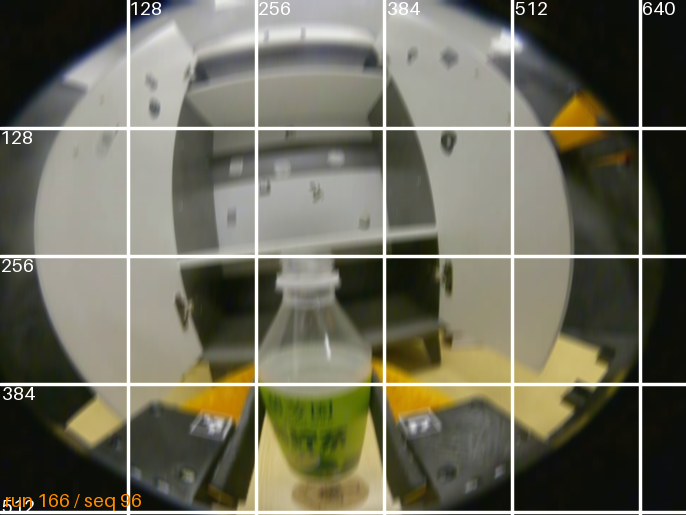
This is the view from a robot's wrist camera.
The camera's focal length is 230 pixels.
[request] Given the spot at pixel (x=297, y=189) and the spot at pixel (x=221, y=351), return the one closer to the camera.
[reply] The spot at pixel (x=221, y=351) is nearer the lens.
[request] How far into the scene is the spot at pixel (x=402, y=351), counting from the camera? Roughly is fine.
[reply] Somewhere near 49 centimeters.
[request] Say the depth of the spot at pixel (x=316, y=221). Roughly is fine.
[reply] About 61 centimeters from the camera.
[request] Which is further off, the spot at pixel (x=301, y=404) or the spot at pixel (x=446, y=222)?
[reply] The spot at pixel (x=446, y=222) lies farther out.
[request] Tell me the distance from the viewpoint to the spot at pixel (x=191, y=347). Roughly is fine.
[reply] It's about 29 centimeters away.
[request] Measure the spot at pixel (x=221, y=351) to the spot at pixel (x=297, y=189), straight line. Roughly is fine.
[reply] I get 48 centimeters.
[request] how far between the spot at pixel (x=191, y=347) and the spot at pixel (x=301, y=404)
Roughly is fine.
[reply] It's about 32 centimeters.
